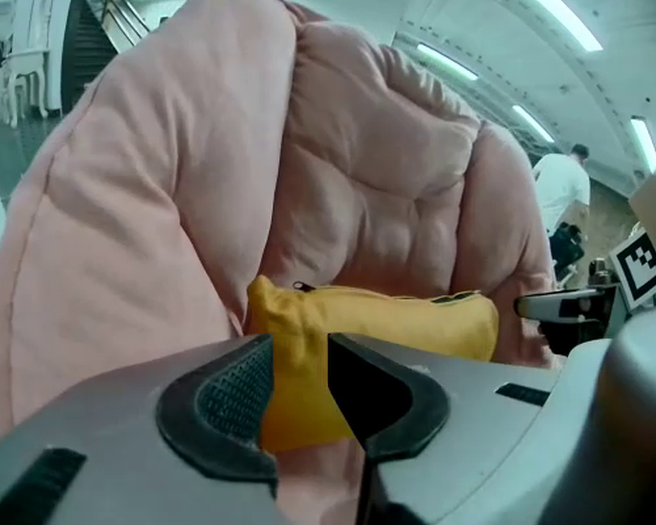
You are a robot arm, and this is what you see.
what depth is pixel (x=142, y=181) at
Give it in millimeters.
approx. 67 millimeters
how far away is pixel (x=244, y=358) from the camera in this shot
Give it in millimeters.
approx. 73 millimeters
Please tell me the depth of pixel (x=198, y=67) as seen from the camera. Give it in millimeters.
approx. 70 millimeters
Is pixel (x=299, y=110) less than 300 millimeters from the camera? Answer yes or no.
yes
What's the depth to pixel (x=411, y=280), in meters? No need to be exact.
approx. 0.32 meters
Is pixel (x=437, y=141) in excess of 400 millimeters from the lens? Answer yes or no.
no
